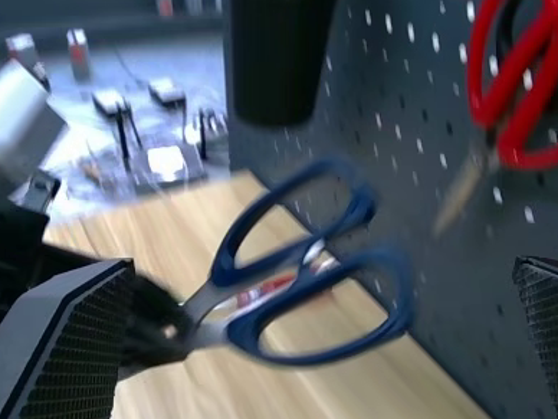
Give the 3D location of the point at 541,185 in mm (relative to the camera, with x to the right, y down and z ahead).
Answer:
(132, -12, 287)

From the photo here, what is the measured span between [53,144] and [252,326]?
0.10m

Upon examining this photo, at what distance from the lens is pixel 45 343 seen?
0.233 ft

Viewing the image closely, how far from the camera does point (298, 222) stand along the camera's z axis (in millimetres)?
578

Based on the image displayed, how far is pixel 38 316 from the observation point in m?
0.07

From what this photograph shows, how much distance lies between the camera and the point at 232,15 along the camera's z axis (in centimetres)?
35.4

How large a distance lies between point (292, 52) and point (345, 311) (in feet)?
0.72

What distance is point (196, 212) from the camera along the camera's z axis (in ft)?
1.96

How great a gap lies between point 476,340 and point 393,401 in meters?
0.07

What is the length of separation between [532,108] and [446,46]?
8.2cm

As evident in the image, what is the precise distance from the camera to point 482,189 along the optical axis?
0.33 metres

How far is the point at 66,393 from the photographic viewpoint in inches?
2.85

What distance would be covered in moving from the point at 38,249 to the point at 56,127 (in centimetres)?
5.3

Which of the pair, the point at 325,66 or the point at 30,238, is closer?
the point at 30,238

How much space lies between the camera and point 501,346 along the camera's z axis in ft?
1.16

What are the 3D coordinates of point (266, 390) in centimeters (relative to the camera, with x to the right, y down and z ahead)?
(-0.9, 12.9, 40.0)

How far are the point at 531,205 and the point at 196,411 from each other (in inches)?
9.84

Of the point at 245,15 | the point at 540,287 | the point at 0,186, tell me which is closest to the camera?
the point at 540,287

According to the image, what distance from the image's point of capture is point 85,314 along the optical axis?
0.08 m

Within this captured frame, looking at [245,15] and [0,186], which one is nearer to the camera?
[0,186]

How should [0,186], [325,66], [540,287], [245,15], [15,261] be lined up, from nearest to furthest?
[540,287] < [0,186] < [15,261] < [245,15] < [325,66]

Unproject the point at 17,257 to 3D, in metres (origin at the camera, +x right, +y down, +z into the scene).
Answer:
(-0.097, 0.018, 0.207)
